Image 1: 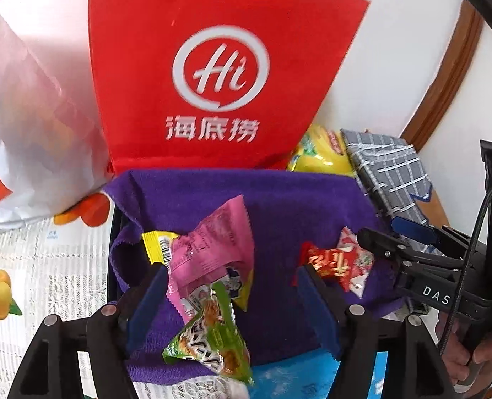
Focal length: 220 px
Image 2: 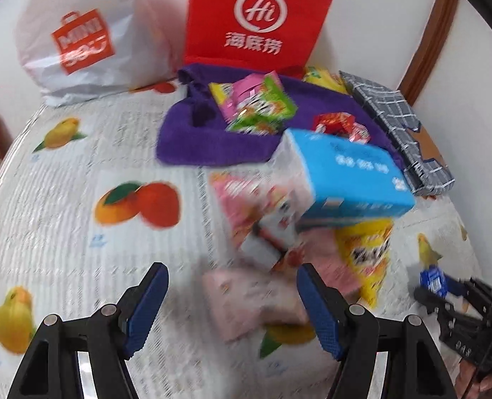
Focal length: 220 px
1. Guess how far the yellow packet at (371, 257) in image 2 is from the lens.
Approximately 0.159 metres.
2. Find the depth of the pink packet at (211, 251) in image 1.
0.161 metres, roughly.
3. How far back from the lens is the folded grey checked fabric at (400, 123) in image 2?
0.432 metres or so.
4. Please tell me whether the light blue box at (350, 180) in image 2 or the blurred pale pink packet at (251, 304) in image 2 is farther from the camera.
The farther one is the light blue box.
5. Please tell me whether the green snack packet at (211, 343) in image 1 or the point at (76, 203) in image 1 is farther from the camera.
The point at (76, 203) in image 1 is deeper.
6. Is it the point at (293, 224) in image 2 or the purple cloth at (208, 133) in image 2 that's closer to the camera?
Should be the point at (293, 224) in image 2.
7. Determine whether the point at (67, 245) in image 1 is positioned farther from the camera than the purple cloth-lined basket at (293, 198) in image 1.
no
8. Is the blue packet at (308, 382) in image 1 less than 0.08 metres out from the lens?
no
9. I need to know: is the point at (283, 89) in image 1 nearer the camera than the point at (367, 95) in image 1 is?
yes
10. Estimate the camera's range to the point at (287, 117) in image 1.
The point at (287, 117) in image 1 sits about 0.222 metres away.
